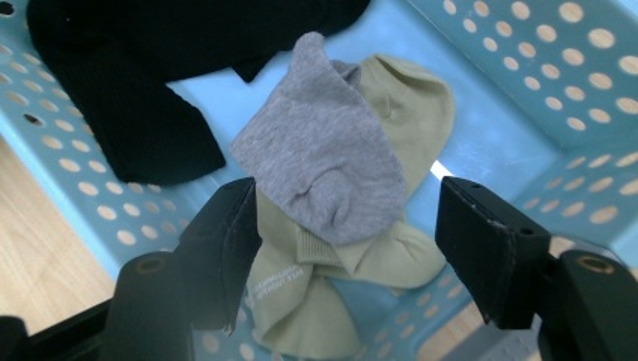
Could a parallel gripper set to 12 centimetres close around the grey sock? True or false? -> true
